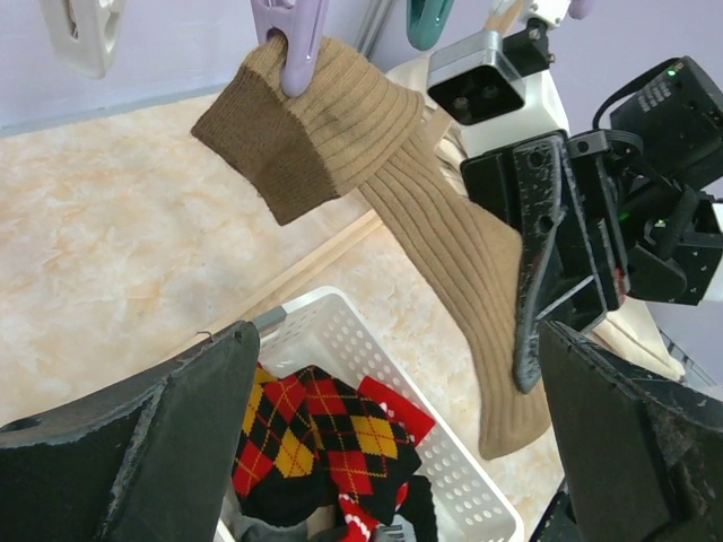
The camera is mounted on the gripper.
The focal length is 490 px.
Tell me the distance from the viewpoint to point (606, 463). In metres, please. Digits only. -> 0.097
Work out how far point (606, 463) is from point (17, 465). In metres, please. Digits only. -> 0.099
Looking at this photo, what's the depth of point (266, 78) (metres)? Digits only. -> 0.172
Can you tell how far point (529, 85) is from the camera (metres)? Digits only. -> 0.251
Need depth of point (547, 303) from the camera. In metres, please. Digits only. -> 0.233
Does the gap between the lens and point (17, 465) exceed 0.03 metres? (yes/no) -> yes
